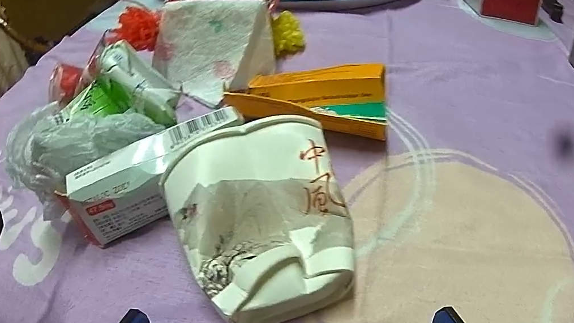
> Tell me how far into the scene the crushed paper cup sits, measured from the camera. A rough figure will do. Spell it out.
Six inches.
> the crushed paper cup how wide
A rough figure will do. Spell it out.
Three inches.
